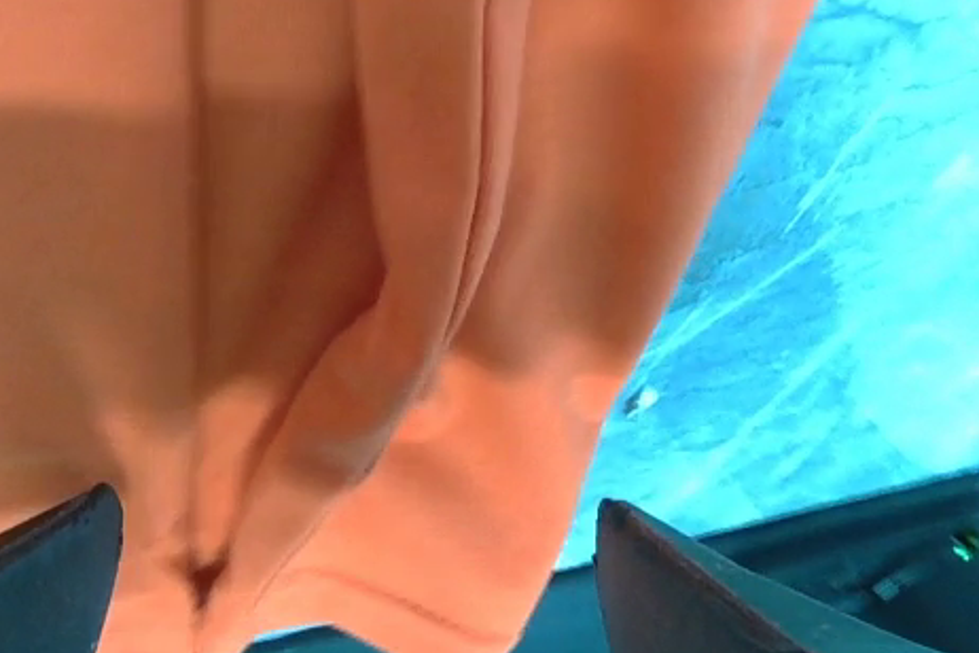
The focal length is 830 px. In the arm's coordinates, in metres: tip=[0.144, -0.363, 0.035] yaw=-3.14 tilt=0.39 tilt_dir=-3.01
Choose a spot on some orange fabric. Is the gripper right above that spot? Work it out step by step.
Orange fabric: at (285, 219)
Going straight down, the gripper lands at: (344, 492)
Gap right in the image ≈ -0.002 m
Gap up in the image ≈ 0.048 m
Image right, in the arm's axes = (cos(yaw), sin(yaw)) = (cos(-3.14), sin(-3.14)) = (-1.000, -0.002)
Image up, in the arm's axes = (-sin(yaw), cos(yaw)) = (0.002, -1.000)
Move = gap right · image right + gap up · image up = -0.002 · (-1.000, -0.002) + 0.048 · (0.002, -1.000) = (0.002, -0.048) m
Target = tip + move = (0.144, -0.363) + (0.002, -0.048) = (0.146, -0.411) m
Length of the move = √(0.002² + (-0.048)²) = 0.048 m
Lined up (within 0.02 m)? 0.048 ≥ 0.02, so no
